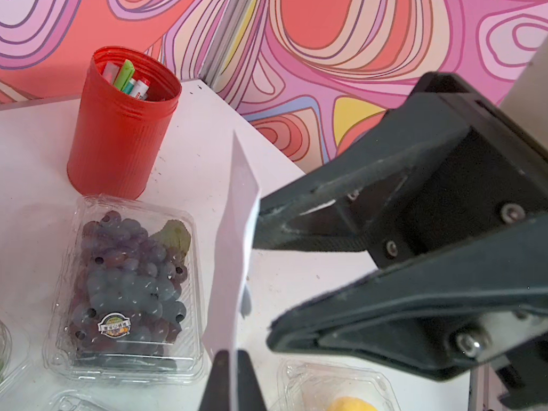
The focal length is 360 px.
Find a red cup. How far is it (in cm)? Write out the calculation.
Position in the image: (122, 125)
Endpoints: (78, 114), (163, 137)
Apparent size = sqrt((163 - 78)^2 + (137 - 114)^2) = 88 px
Physical size: about 9.9 cm
Depth = focal length * physical size / apparent size = 360 * 9.9 / 88 = 40.5 cm
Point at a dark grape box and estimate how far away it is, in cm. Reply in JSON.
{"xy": [126, 327], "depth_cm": 29.3}
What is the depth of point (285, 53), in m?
0.774
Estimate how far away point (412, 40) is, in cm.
63.1
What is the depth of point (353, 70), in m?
0.700
